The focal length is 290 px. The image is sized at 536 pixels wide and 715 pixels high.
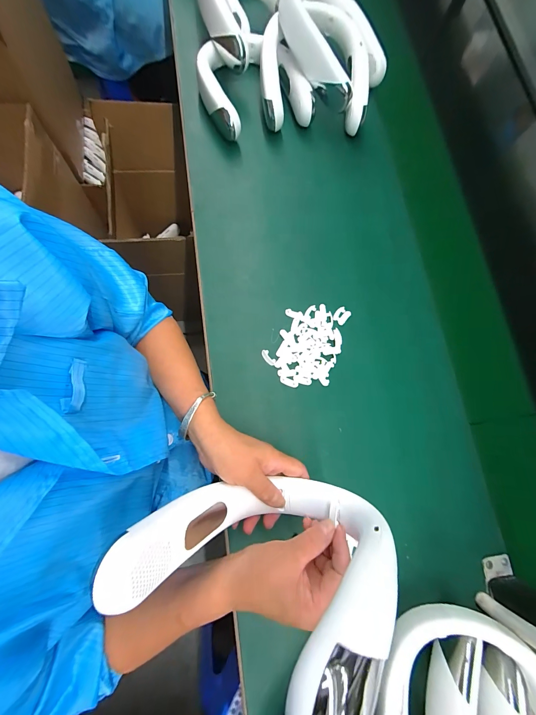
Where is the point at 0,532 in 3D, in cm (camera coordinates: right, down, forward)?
(-16.4, 10.7, 17.9)

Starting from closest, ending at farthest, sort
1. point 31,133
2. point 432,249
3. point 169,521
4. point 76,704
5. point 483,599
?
point 169,521 → point 76,704 → point 483,599 → point 432,249 → point 31,133

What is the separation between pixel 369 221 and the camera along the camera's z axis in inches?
20.52

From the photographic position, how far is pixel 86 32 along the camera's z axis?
2.891 feet

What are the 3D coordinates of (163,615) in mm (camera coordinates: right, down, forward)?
(-104, 255, 288)

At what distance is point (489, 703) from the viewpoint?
322 mm

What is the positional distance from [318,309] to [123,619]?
0.445 m

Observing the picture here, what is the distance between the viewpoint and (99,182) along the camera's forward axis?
0.979 meters

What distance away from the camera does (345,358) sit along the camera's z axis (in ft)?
1.506

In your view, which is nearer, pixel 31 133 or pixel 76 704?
pixel 76 704

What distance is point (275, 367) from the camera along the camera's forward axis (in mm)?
438

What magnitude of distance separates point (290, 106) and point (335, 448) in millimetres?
632

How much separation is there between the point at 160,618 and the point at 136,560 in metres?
0.136

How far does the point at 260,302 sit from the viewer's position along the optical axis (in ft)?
1.503

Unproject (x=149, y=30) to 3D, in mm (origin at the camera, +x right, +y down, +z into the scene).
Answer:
(-339, -935, 833)

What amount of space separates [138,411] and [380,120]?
2.226ft

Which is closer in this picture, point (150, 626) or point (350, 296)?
point (150, 626)

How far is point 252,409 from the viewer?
0.419 m

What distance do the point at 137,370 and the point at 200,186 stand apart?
1.183 feet

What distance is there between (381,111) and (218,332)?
1.815 ft

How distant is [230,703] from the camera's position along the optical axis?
0.578m

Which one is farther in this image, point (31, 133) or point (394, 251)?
point (31, 133)

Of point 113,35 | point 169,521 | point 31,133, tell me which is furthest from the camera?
point 113,35
